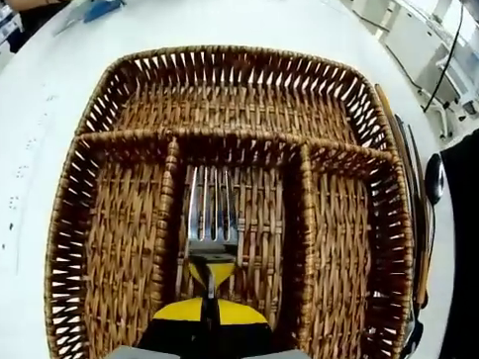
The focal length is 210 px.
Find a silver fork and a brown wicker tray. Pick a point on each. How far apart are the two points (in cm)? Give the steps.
Silver fork: pixel (212, 242), depth ≈ 11.1 cm
Brown wicker tray: pixel (295, 124), depth ≈ 17.2 cm
Offset in the image plane ≈ 12.0 cm
Depth offset = 17.2 − 11.1 = 6.1 cm
Straight-line distance = √(offset in the image plane² + depth offset²) = √(12.0² + 6.1²) = 13.5 cm
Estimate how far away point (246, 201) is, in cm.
15.5
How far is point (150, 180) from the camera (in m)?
0.163
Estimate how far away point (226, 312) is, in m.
0.087
